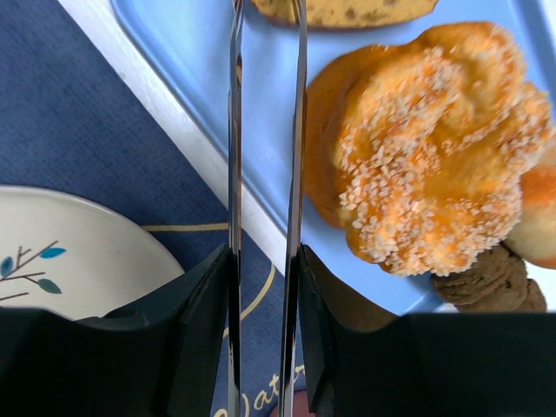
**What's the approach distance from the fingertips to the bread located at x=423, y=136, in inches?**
1.5 inches.

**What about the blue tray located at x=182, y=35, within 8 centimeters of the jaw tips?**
No.

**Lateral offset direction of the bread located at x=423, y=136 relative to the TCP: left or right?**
Right.

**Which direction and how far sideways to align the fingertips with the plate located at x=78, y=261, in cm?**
10.9 centimeters to the left.

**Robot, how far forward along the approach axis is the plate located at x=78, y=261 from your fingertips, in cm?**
2.0 centimeters.

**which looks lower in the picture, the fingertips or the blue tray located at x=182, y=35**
The fingertips.

